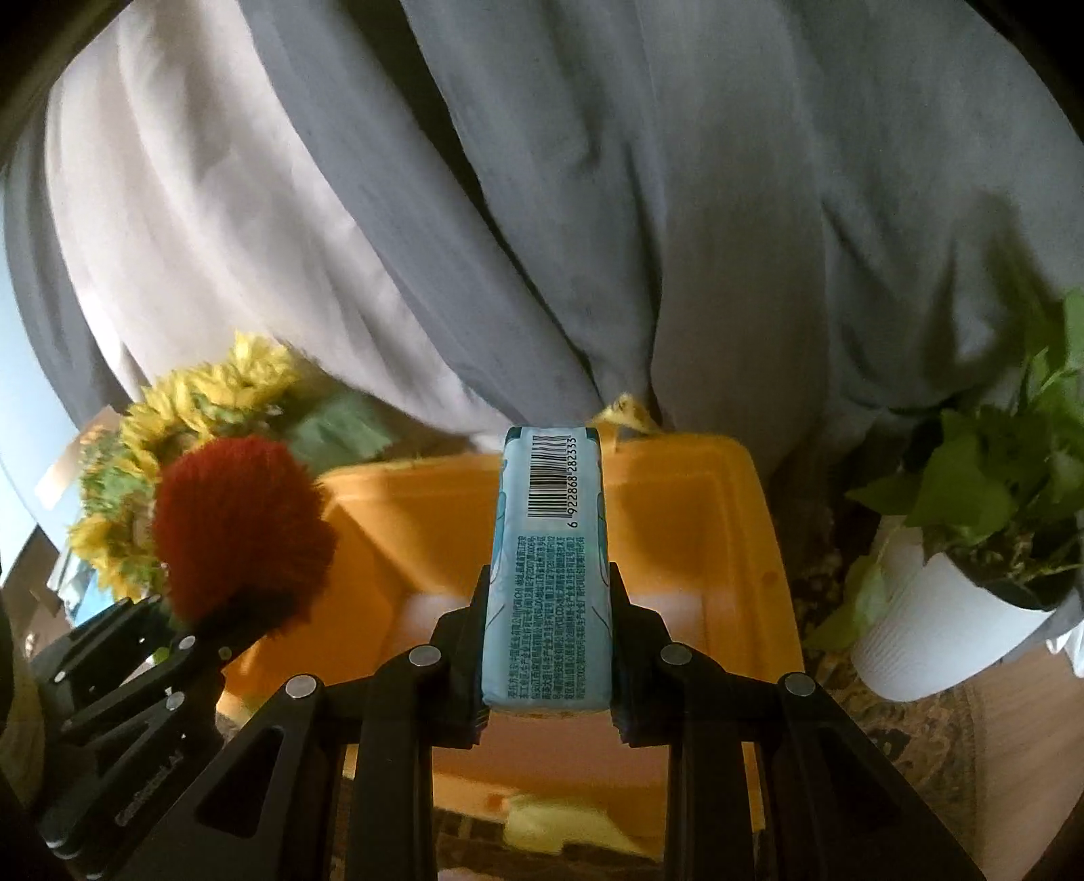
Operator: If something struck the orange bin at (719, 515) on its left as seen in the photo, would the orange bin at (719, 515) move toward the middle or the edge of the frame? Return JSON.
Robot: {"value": "the edge"}
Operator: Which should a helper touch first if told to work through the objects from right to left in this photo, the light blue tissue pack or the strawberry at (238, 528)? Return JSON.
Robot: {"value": "the light blue tissue pack"}
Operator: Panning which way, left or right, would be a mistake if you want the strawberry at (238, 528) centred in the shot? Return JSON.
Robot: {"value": "right"}
